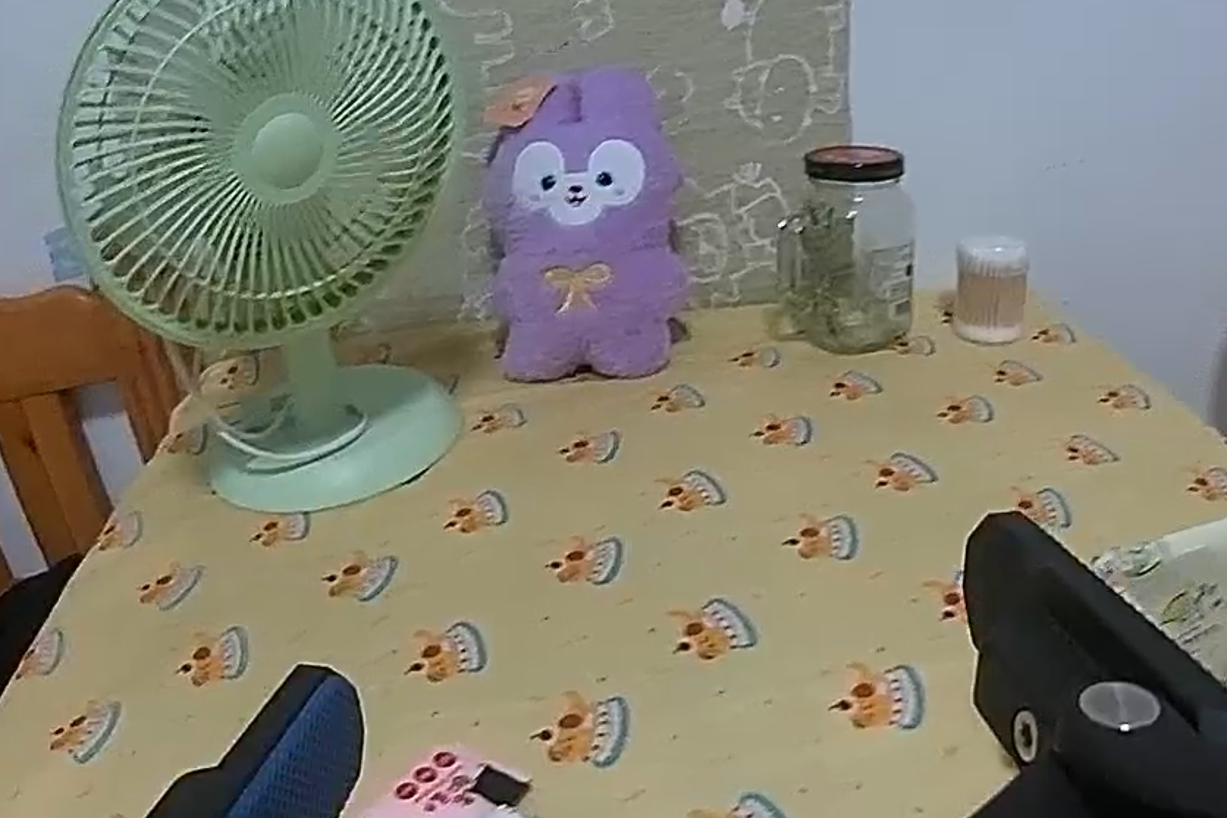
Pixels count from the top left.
1. Compared to the green desk fan, does the purple plush rabbit lie to the left or the right in this wrist-camera image?
[A] left [B] right
B
2. Is the green desk fan positioned on the right or on the left of the small tub at 991,291, as seen in the image?
[A] left [B] right
A
3. Toward the green desk fan at 269,188, how far does the patterned fabric basket at 1208,570 need to go in each camera direction: left/right, up/down, forward/back?
[A] left by 0.371 m, up by 0.158 m, forward by 0.109 m [B] right by 0.371 m, up by 0.158 m, forward by 0.109 m [C] left by 0.371 m, down by 0.158 m, forward by 0.109 m [D] right by 0.371 m, down by 0.158 m, forward by 0.109 m
A
